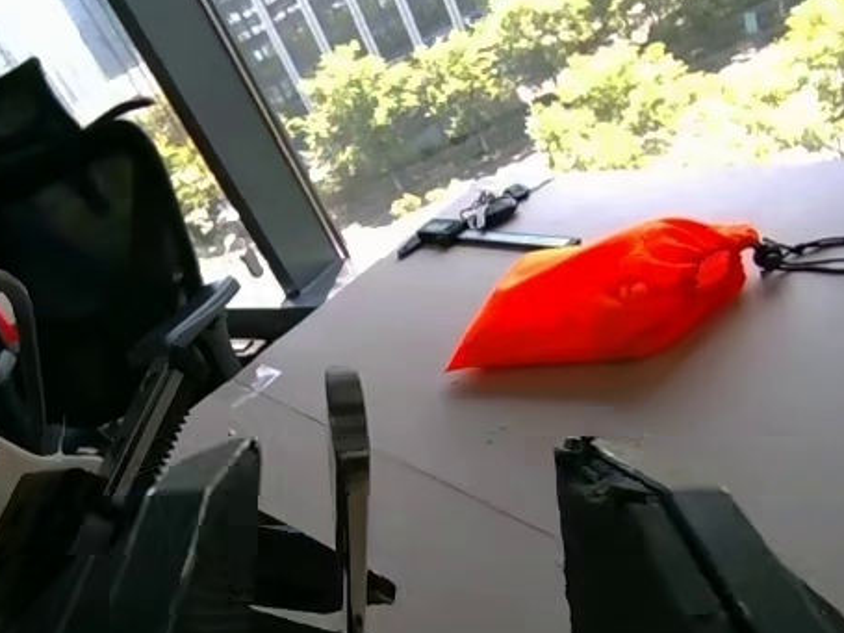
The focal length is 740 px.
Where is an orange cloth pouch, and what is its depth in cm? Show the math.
Pixel: (613, 292)
Edge pixels: (462, 339), (745, 262)
Span in the image = √((745 - 462)² + (339 - 262)²) = 293 px
Physical span ≈ 18.8 cm
Depth = focal length × physical span / span in the image = 740 × 18.8 / 293 = 47.5 cm
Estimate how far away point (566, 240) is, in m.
0.641
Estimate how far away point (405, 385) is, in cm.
60.0
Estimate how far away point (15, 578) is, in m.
0.177
